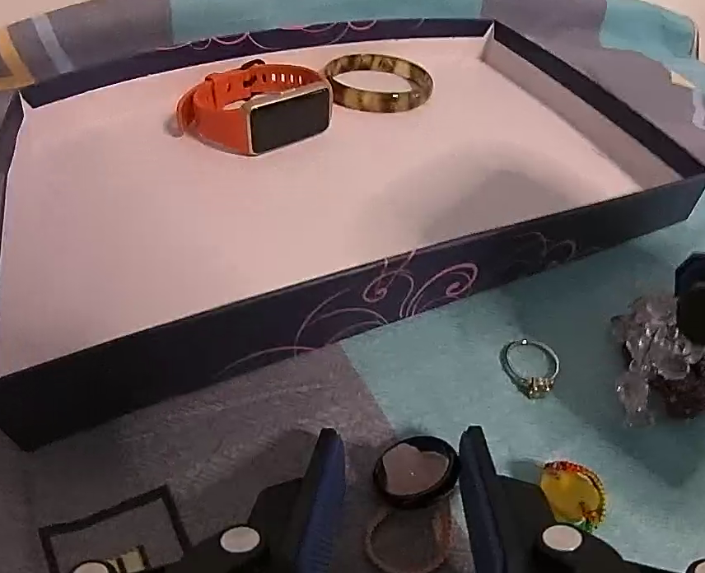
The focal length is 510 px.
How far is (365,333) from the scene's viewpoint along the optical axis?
156 mm

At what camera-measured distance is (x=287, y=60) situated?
26.3 cm

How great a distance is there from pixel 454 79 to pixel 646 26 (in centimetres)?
37.6

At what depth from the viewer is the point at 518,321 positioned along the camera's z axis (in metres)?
0.164

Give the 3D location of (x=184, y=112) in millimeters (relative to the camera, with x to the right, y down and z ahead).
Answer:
(-78, -80, 215)

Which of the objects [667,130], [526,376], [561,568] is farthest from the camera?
[667,130]

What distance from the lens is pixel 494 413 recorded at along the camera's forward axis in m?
0.140

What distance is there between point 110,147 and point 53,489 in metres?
0.161

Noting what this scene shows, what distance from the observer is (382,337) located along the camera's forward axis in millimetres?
156

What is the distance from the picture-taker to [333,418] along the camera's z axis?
13.6 cm

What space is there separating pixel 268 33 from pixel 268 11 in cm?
8.3

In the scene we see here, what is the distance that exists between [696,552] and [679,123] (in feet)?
1.006

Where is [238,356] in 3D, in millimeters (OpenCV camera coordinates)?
(-31, 19, 134)

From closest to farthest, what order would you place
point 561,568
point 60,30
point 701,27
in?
point 561,568 < point 60,30 < point 701,27

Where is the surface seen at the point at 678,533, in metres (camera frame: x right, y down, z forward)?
(0.094, 0.072, 0.112)

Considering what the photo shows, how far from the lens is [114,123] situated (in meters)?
0.230

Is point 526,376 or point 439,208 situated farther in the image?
point 439,208

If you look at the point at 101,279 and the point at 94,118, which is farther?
the point at 94,118

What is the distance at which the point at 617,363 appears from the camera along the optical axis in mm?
154

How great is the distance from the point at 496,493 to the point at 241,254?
0.390ft

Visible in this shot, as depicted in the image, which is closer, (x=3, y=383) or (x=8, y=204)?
(x=3, y=383)

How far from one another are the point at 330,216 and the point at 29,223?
0.127 meters

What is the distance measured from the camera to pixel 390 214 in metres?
0.194
